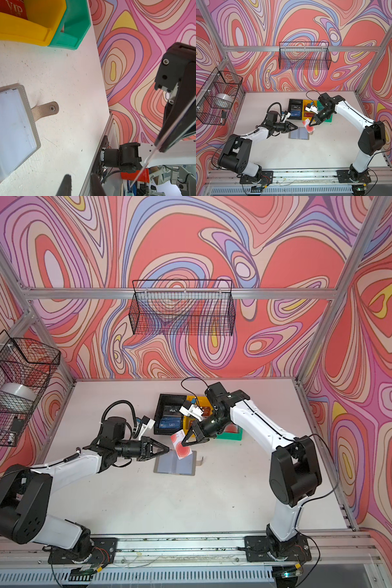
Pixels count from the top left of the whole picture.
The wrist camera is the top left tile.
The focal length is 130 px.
How far forward is the yellow bin @ column 20, row 29, measured from the fingertips along where the gripper points, in cm?
13.8 centimetres

how much left or right till im lined up with the yellow bin @ column 20, row 29
Answer in cm.
left 7.6 centimetres

In the wrist camera's image, what's the vertical gap between the yellow bin @ column 20, row 29 and the gripper's pointing direction, in cm?
up 9.2 centimetres

